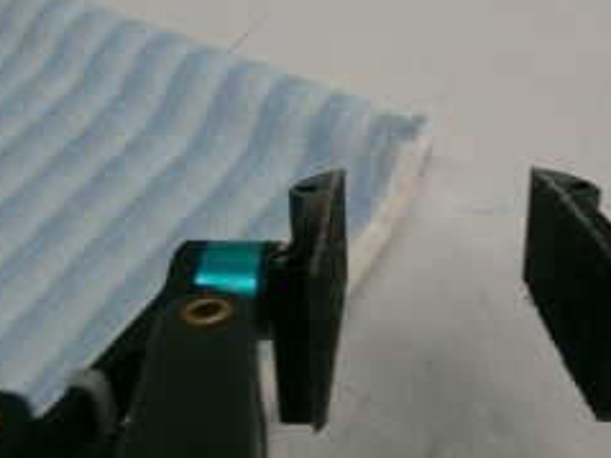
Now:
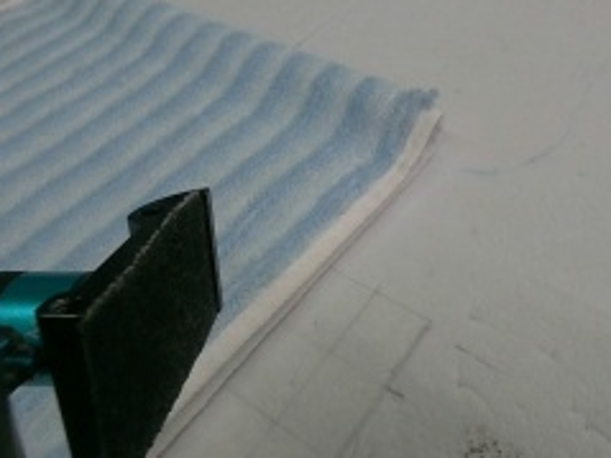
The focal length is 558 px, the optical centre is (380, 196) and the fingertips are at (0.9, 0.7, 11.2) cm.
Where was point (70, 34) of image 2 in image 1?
out of view
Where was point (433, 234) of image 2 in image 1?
[432, 312]
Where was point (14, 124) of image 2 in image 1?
out of view
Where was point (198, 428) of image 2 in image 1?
out of view
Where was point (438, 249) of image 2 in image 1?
[440, 334]
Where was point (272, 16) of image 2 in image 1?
out of view
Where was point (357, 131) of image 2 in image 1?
[324, 169]
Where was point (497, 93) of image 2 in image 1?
[494, 101]
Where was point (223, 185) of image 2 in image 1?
[156, 260]
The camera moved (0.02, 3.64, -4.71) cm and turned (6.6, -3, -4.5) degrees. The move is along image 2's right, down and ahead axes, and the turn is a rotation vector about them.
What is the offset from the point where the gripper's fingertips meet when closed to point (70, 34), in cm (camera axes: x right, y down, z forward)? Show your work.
Match in image 1: out of view, so can't triangulate
Estimated depth ≈ 29.5 cm
Right of the camera = (x - centre x) * depth / focal length = (70 - 380) * 29.5 / 558 = -16.4 cm
Down from the camera = (y - centre y) * depth / focal length = (34 - 196) * 29.5 / 558 = -8.6 cm
From the fingertips = (right, down, depth) - fingertips = (-16.4, -8.6, 29.5) - (0.9, 0.7, 11.2) = (-17.3, -9.3, 18.3) cm
Between the fingers? no
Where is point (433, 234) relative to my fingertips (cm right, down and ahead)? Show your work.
Match in image 1: (432, 312)
Lens distortion: small
Without the rotation = (432, 312) rotated by (-6.6, 3, 4.5) degrees = (452, 387)
Parallax in y = 387 - 234 = 153 px
Pixels from centre = 387 - 196 = 191 px
Depth = (focal length * move down - pixels from centre * move ahead) / parallax = (558 * 3.64 - 191 * (-4.71)) / 153 = (2031.12 - (-899.61)) / 153 = 2930.73 / 153 = 19.2 cm
Right of the camera = (x - centre x) * depth / focal length = (433 - 380) * 19.2 / 558 = 1.8 cm
Down from the camera = (y - centre y) * depth / focal length = (234 - 196) * 19.2 / 558 = 1.3 cm
From the fingertips = (right, down, depth) - fingertips = (1.8, 1.3, 19.2) - (0.9, 0.7, 11.2) = (0.9, 0.6, 8.0) cm
Between the fingers? no
